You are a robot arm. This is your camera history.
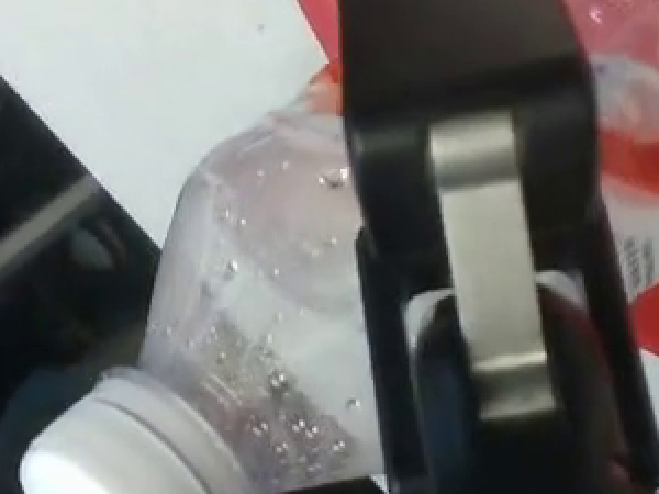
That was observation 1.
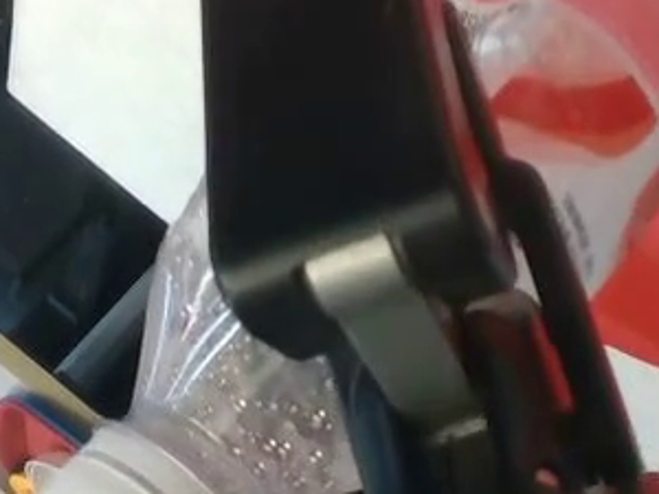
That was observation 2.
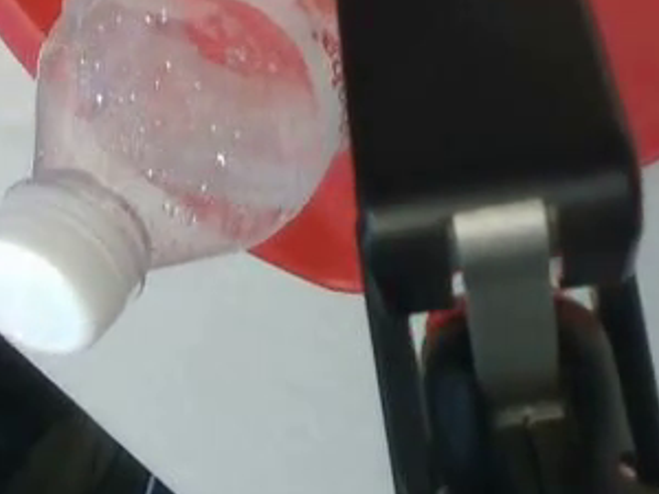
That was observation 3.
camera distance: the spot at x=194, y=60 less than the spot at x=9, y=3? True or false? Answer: True.
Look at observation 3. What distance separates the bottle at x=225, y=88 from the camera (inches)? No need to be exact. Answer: Around 11 in.
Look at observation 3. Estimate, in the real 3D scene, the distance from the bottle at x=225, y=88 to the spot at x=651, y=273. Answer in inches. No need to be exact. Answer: Around 10 in.
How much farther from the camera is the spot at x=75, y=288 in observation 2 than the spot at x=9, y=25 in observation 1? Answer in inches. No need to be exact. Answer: 41 in.
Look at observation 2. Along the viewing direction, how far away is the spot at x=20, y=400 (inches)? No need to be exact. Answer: Around 48 in.
